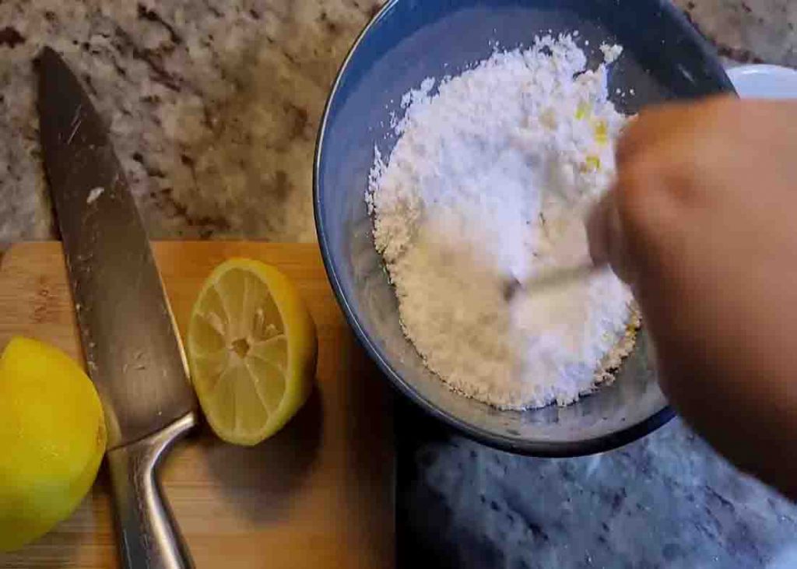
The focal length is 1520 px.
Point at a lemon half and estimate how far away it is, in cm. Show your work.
Pixel: (251, 350)
Edges: (247, 260), (253, 443)
Size in pixels = sqrt((253 - 247)**2 + (443 - 260)**2) = 183 px
True size ~ 6.1 cm
Distance from the camera = focal length * true size / size in pixels = 1520 * 6.1 / 183 = 50.7 cm
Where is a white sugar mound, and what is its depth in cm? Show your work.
Pixel: (503, 224)
Edges: (500, 55), (509, 405)
Size in pixels = sqrt((509 - 500)**2 + (405 - 55)**2) = 350 px
True size ~ 12.0 cm
Distance from the camera = focal length * true size / size in pixels = 1520 * 12.0 / 350 = 52.1 cm
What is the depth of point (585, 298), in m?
0.512
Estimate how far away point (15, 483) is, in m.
0.481
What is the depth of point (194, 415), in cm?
51.6
